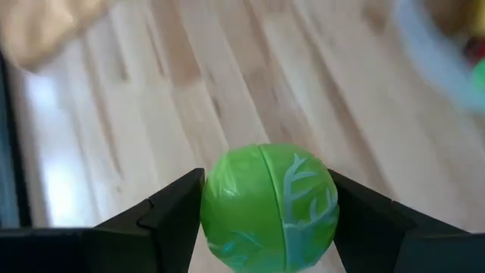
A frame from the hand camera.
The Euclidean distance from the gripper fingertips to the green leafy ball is 1.5 inches.
